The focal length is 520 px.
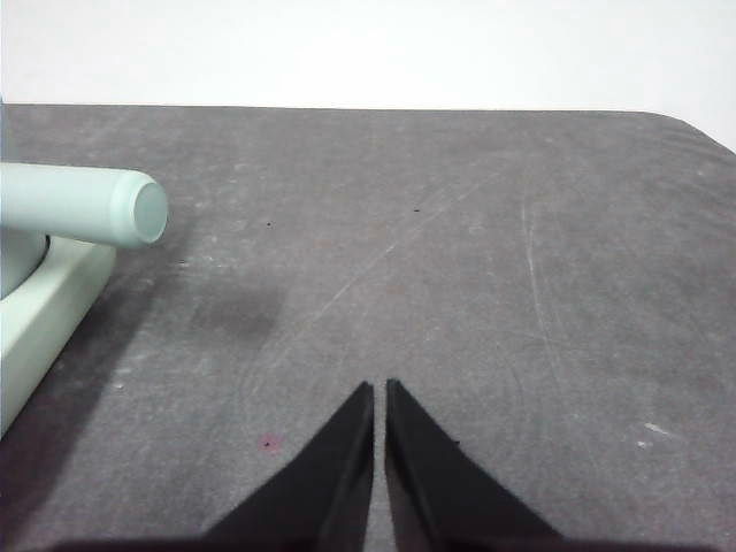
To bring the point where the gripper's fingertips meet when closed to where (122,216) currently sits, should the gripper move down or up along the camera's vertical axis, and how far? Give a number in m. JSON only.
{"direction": "up", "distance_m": 0.051}

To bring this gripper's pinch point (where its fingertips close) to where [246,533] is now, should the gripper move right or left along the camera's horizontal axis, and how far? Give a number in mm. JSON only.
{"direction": "left", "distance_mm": 18}

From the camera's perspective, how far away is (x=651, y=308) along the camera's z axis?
34.3 cm

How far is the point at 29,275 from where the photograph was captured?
0.849 ft

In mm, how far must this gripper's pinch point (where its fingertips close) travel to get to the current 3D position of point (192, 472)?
151

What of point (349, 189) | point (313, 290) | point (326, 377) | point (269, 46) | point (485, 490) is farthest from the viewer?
point (269, 46)

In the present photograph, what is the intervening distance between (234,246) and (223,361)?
0.408 feet

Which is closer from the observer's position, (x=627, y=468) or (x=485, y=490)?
(x=485, y=490)

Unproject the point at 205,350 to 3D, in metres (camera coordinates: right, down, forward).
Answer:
(-0.099, 0.044, 0.298)

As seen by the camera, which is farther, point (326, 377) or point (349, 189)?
point (349, 189)

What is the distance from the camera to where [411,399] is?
110 millimetres

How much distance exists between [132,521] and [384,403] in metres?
0.12

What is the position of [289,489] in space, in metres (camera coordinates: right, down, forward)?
(-0.013, 0.032, 0.077)

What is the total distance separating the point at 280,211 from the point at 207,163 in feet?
0.42

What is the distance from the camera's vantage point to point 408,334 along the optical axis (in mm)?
315

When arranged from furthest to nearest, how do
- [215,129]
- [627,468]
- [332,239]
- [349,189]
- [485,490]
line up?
[215,129]
[349,189]
[332,239]
[627,468]
[485,490]

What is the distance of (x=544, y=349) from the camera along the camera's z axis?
1.010 ft

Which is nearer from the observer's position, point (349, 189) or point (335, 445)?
point (335, 445)

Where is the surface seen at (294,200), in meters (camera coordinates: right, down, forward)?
(-0.073, -0.065, 0.459)

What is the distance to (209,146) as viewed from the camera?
1.827 feet

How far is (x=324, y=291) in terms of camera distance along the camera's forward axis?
0.35 metres

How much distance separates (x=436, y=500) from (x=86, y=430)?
233 millimetres

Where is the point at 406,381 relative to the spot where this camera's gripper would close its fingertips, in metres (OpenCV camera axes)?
(0.015, 0.029, 0.160)

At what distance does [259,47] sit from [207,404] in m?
0.51

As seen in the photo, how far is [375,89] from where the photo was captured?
0.67 metres

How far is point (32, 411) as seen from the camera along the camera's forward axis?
0.26 metres

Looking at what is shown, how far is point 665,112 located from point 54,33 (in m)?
0.77
